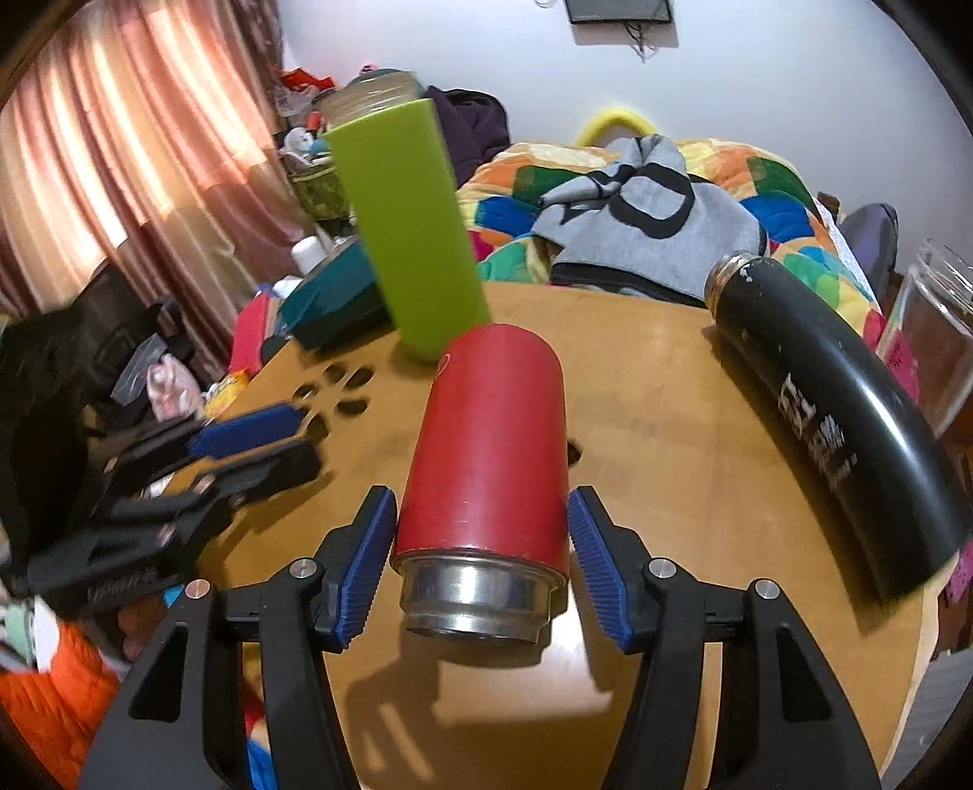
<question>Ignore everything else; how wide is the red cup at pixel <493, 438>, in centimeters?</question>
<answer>5.4 cm</answer>
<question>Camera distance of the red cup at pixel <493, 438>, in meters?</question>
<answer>0.121 m</answer>
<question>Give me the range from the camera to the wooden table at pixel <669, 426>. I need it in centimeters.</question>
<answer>17.5 cm</answer>
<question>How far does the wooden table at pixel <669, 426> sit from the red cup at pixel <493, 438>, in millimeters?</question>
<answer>108 mm</answer>
